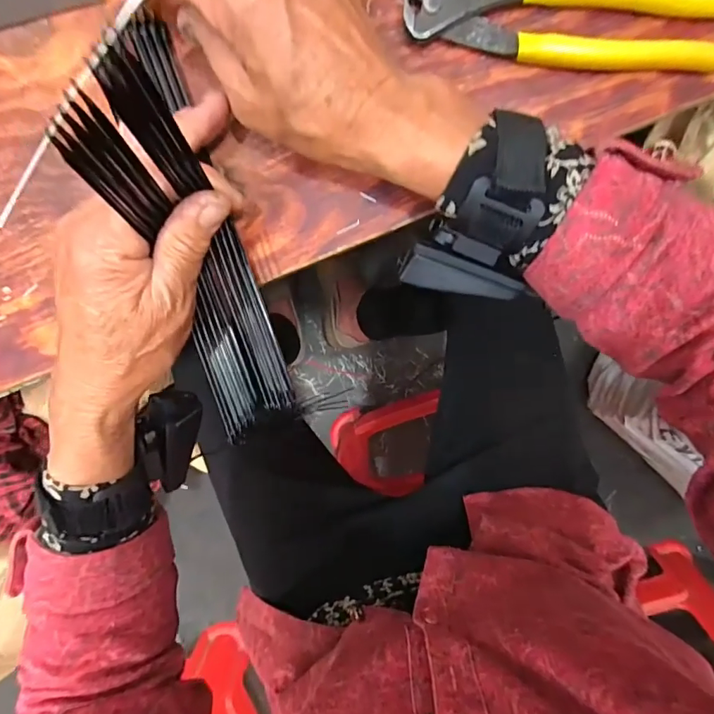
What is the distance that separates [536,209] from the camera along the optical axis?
0.204 m

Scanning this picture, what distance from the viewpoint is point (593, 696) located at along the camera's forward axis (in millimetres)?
209

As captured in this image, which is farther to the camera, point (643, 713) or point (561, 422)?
point (561, 422)

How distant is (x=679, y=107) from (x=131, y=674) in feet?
1.468

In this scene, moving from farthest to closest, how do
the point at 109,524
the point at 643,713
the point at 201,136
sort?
the point at 109,524 > the point at 201,136 > the point at 643,713

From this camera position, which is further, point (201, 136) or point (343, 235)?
point (343, 235)

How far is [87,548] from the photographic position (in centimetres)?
25.8

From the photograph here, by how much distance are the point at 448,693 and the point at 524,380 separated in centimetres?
30.8

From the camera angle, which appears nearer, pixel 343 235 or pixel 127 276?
pixel 127 276

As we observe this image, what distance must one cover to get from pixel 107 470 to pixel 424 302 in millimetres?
494

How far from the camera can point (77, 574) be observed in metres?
0.256

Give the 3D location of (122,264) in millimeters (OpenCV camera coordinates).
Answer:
(-105, -42, 207)

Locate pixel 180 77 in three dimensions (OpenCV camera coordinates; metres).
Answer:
(-0.098, -0.156, 0.254)

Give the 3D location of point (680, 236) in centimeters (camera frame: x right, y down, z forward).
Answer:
(13.9, -5.2, 19.7)

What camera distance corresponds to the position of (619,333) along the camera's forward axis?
9.13 inches

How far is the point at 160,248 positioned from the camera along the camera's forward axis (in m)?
0.220

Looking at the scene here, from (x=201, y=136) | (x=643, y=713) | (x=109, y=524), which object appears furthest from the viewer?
(x=109, y=524)

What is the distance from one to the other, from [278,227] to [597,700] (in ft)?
0.910

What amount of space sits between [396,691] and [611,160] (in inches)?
12.46

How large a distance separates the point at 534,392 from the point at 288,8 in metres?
0.406

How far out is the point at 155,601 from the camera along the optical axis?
0.300m

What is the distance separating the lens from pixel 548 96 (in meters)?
0.246

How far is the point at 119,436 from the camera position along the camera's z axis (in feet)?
0.809
